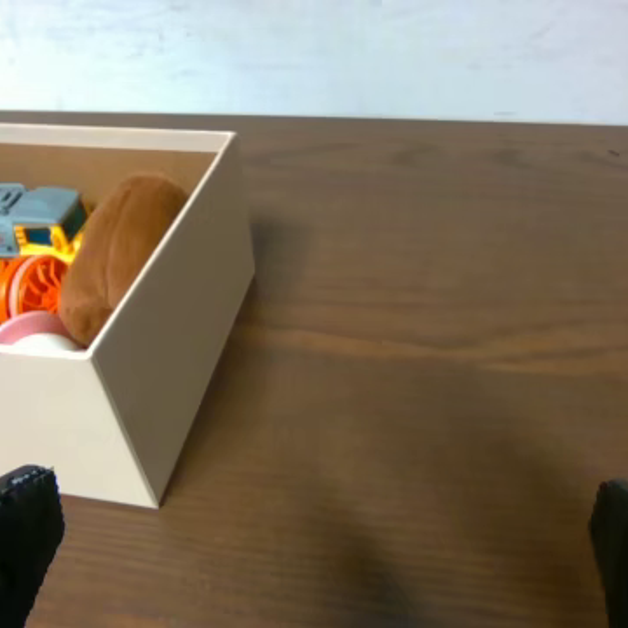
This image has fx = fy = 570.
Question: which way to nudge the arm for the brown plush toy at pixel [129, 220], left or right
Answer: Left.

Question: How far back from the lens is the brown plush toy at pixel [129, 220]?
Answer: Approx. 29.1 cm.

